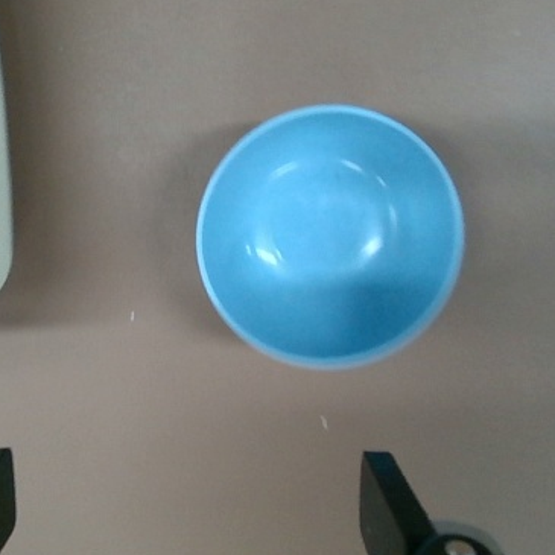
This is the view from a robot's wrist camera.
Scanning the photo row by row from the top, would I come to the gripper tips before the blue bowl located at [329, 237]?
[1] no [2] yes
[1]
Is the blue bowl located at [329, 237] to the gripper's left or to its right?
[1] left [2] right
[2]
